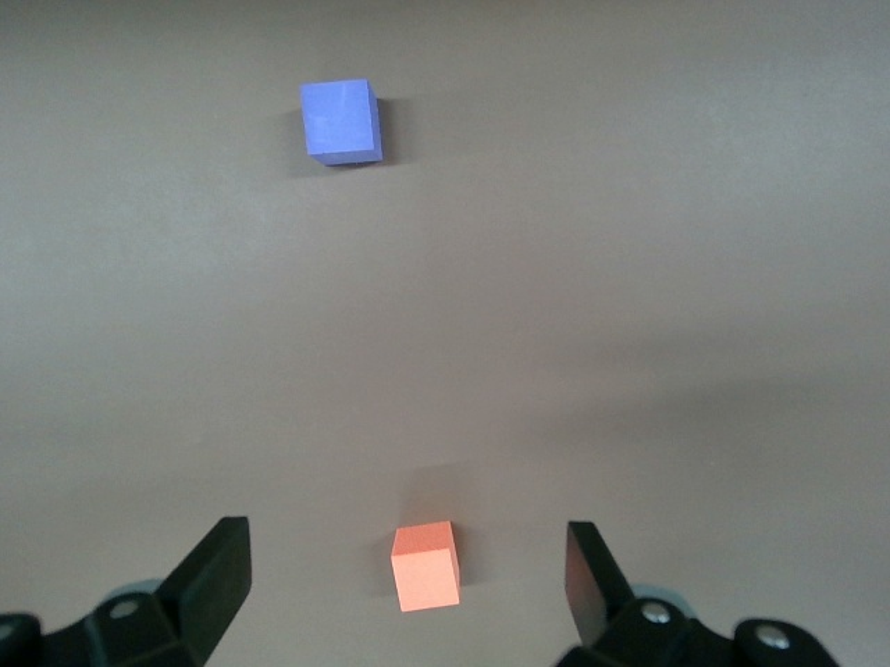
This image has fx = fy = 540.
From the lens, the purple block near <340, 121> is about nineteen inches away.
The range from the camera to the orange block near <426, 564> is twenty-one inches.
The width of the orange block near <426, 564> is three inches.
